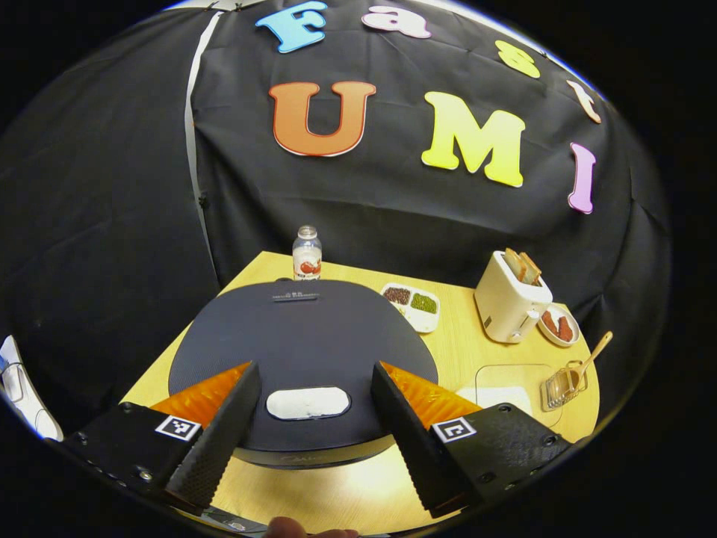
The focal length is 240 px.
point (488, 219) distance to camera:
63.4 centimetres.
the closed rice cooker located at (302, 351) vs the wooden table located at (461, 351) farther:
The wooden table.
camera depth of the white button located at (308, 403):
12.2 centimetres.
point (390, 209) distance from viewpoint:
65.3 centimetres.
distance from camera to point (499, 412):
7.0 centimetres.
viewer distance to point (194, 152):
55.1 centimetres.
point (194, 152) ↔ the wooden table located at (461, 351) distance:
97.6 centimetres.
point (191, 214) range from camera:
62.8 centimetres.
